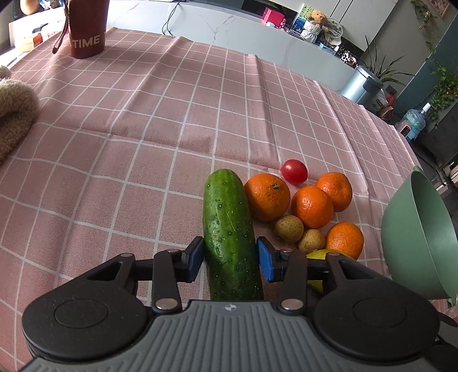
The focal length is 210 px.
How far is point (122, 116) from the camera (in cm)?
20.8
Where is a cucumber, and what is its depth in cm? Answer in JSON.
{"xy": [231, 252], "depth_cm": 12.9}
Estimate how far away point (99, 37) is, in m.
0.245
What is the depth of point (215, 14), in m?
1.087
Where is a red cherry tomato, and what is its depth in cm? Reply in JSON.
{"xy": [294, 172], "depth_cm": 21.8}
